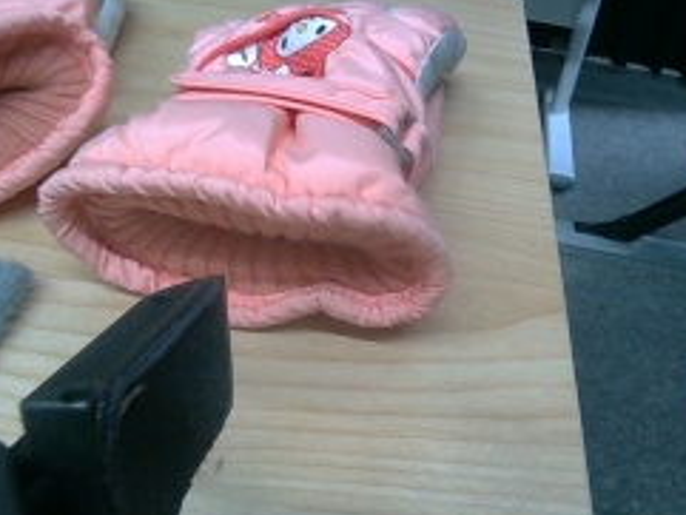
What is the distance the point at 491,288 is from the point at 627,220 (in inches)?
45.65

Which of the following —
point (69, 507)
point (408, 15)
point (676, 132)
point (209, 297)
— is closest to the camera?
point (69, 507)

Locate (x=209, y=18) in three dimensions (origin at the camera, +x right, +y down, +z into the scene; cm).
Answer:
(-7.2, -13.1, 35.3)

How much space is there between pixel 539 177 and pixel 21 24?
0.182 meters

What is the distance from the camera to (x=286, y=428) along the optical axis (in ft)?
0.481

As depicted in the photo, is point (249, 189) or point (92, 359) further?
point (249, 189)

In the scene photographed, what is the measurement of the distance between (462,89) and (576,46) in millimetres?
1416

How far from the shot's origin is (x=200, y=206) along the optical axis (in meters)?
0.150

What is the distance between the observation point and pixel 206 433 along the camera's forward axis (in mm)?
88

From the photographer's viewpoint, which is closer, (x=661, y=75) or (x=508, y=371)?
(x=508, y=371)

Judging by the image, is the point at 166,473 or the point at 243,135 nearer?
the point at 166,473

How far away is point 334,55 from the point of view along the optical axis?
0.203 m

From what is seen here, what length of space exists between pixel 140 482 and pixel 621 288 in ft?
3.947

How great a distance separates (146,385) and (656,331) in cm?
114.6

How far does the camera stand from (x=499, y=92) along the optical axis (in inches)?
12.09

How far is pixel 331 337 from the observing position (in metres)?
0.170

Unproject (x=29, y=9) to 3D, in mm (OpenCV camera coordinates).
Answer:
(-89, -71, 191)

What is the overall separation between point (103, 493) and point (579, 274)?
1.199m

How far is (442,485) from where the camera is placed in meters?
0.136

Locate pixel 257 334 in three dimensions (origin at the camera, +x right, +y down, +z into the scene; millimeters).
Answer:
(-22, 21, 169)

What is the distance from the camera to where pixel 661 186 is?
143.2 cm

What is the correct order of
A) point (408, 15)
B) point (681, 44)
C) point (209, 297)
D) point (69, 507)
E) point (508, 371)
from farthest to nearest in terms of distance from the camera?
1. point (681, 44)
2. point (408, 15)
3. point (508, 371)
4. point (209, 297)
5. point (69, 507)

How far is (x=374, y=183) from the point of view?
0.476 ft
